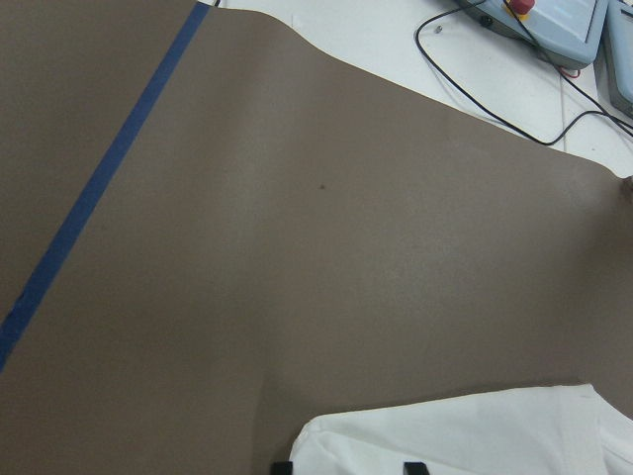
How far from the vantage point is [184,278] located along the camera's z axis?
0.243 meters

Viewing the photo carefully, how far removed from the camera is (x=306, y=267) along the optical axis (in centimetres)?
26.6

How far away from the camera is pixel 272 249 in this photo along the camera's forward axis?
0.265 meters

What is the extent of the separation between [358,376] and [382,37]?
43.8 centimetres

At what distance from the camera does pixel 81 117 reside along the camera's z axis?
0.266 metres

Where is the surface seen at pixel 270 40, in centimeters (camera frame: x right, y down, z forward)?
(-3.4, -14.6, 33.7)

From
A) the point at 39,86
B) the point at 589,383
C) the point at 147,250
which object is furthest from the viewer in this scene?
the point at 589,383

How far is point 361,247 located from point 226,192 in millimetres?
88

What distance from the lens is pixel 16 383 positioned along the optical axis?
0.201 meters

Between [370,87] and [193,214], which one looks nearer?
[193,214]

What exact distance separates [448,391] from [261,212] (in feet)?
0.487

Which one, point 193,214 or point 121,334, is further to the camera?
point 193,214

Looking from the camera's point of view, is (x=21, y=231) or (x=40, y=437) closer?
(x=40, y=437)

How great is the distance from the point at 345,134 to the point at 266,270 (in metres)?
0.120

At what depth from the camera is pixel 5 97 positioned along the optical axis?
257 millimetres

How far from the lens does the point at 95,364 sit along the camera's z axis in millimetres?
213

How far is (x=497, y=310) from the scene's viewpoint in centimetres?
29.3

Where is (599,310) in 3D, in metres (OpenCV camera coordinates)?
(0.196, 0.049, 0.318)

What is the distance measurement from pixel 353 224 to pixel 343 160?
48 millimetres

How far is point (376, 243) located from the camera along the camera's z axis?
0.288 metres

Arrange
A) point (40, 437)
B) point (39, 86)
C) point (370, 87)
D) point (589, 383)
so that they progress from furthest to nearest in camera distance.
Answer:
point (370, 87) > point (589, 383) > point (39, 86) > point (40, 437)

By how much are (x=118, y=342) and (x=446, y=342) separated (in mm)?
180

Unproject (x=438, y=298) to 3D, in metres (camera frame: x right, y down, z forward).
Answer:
(0.075, 0.036, 0.284)
